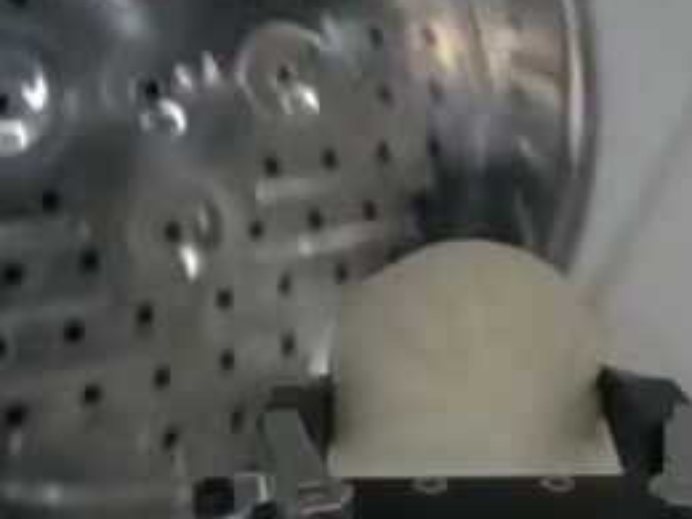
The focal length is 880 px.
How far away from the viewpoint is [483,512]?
15.5 centimetres

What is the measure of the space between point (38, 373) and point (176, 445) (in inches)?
2.23

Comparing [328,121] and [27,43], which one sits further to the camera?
[328,121]

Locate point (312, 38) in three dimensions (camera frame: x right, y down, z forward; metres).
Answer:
(-0.013, -0.088, 0.347)

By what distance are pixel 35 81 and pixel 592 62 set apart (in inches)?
7.89

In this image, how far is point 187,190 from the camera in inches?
13.04

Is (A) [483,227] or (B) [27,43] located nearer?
(B) [27,43]

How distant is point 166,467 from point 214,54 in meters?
0.154

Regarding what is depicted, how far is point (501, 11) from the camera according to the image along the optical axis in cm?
33.9

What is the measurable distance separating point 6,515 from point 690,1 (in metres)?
0.569

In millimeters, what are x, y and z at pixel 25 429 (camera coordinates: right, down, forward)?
(-109, 57, 316)

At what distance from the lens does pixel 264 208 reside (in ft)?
1.125

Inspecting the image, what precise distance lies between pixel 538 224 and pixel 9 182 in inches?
7.38

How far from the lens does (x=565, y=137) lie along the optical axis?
0.326m

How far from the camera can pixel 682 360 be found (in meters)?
0.519

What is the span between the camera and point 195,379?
0.338 m

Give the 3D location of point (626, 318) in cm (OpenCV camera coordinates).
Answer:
(18.8, 3.9, 57.4)

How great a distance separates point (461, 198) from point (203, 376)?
0.123 metres

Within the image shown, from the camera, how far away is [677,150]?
2.054 ft

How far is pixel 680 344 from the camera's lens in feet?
1.726
